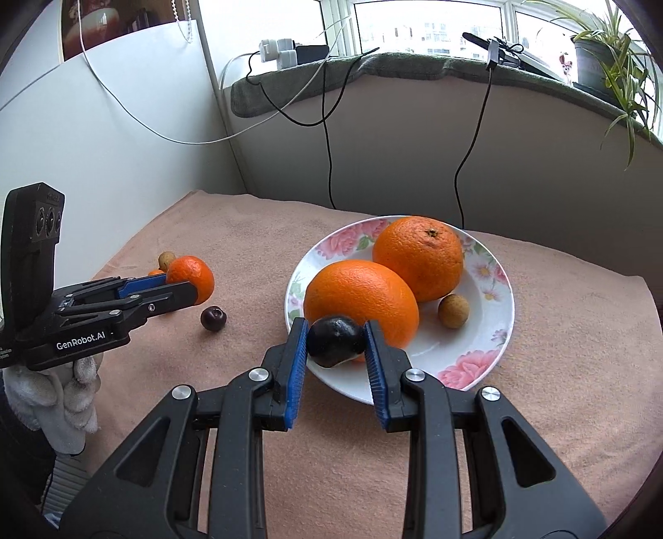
Tell me the distance between the camera and the surface at 330,360. Give it in cm.
Answer: Approximately 10.9 cm
How far are the surface at 292,216 and the surface at 248,125 from each other? Give it in cm.
Answer: Approximately 29.6 cm
Check whether the distance from the camera to the surface at 163,281 exceeds 10 cm.
Answer: Yep
The surface at 292,216 vs the surface at 248,125: is the first one farther from the camera?
Answer: Nope
Report the depth value at the surface at 370,126. Give it in cm.
Answer: Approximately 35.9 cm
